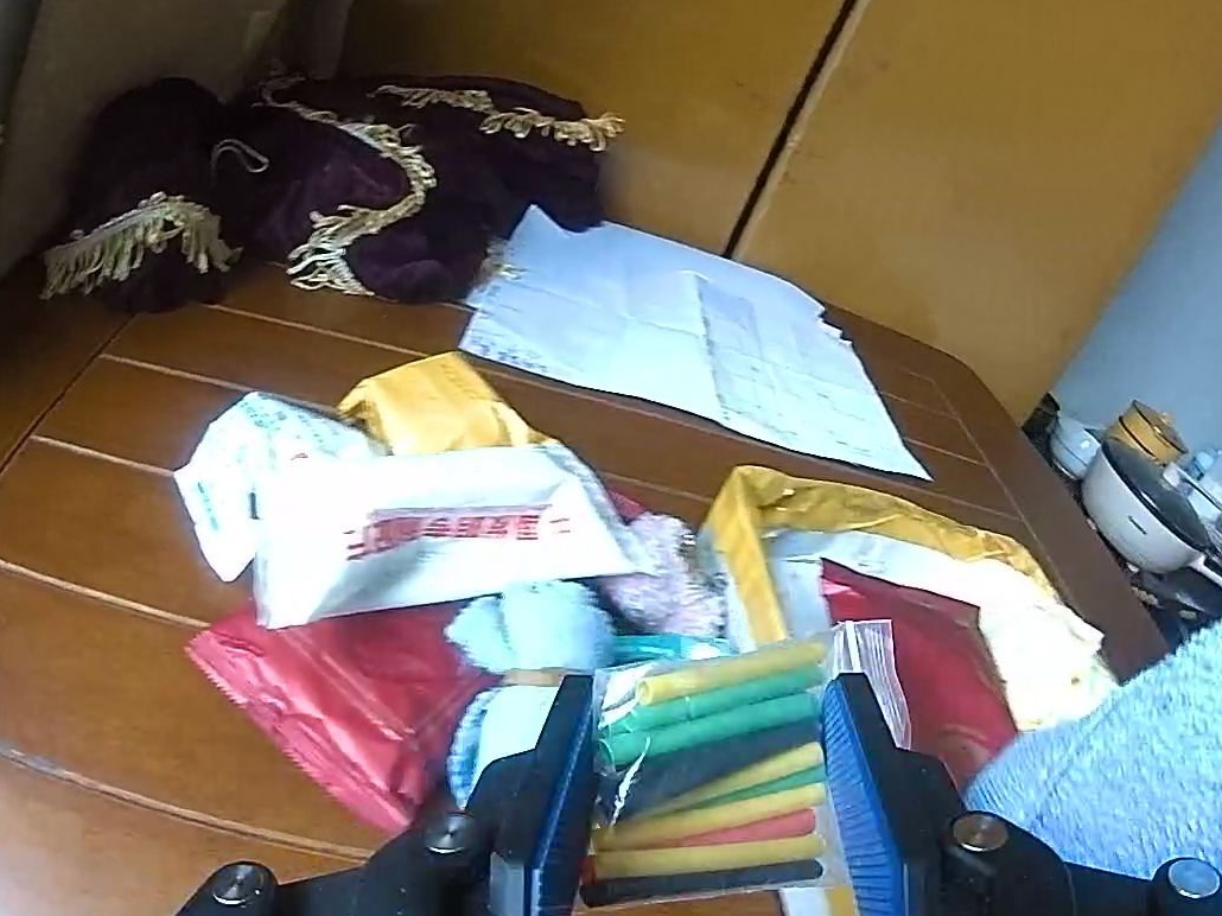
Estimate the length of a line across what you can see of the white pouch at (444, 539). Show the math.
Actual size ≈ 4.3 cm
Opposite edges: (432, 455), (454, 599)
Size in the image = √((454 - 432)² + (599 - 455)²) = 146 px
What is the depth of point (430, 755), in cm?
17.9
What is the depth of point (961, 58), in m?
0.533
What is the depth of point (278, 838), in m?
0.153
